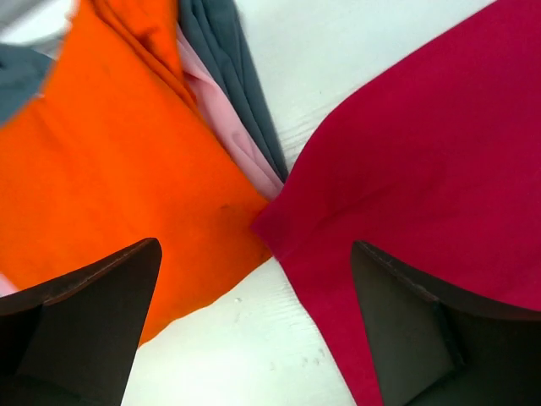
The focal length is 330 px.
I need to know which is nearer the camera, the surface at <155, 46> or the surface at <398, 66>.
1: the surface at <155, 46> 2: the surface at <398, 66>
1: the surface at <155, 46>
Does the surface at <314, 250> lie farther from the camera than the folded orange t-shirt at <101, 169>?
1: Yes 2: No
1: Yes
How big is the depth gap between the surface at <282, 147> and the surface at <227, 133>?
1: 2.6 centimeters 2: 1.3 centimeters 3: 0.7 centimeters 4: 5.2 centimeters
4: 5.2 centimeters
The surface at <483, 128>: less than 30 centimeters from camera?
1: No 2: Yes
2: Yes
